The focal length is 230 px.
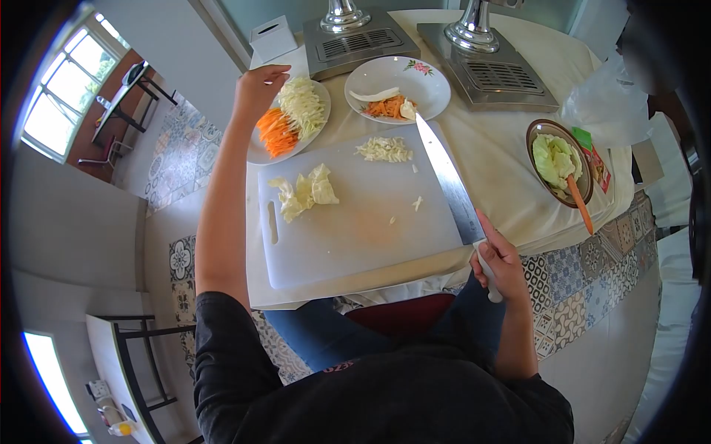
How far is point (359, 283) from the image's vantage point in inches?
13.41

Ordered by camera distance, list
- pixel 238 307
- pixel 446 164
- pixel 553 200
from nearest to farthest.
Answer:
1. pixel 238 307
2. pixel 446 164
3. pixel 553 200

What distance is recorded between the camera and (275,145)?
0.389m

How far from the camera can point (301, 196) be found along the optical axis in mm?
364

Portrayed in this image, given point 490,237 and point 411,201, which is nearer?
point 490,237

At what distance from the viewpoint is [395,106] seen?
0.362 metres

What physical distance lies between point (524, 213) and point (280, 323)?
54.6 centimetres

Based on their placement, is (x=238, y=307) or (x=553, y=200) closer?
(x=238, y=307)

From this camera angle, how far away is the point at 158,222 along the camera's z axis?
1421mm

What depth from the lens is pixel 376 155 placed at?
363 millimetres

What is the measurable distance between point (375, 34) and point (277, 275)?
1.960ft

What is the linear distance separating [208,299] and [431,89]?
1.662ft

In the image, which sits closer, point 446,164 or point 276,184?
point 446,164

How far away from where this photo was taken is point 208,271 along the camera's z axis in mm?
237

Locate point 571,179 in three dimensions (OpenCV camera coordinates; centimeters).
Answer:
(39.6, -9.1, 27.7)

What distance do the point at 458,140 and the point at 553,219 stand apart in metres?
0.239

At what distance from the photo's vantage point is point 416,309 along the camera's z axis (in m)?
0.582

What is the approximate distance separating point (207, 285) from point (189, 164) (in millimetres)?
1863

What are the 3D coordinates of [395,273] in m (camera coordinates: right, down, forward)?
(0.054, 0.069, 0.335)

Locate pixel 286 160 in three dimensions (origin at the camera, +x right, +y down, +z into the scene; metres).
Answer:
(-0.135, -0.124, 0.395)

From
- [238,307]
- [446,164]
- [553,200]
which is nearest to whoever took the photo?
[238,307]

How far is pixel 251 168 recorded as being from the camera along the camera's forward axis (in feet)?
1.326

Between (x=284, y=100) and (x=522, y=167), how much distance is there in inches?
18.48
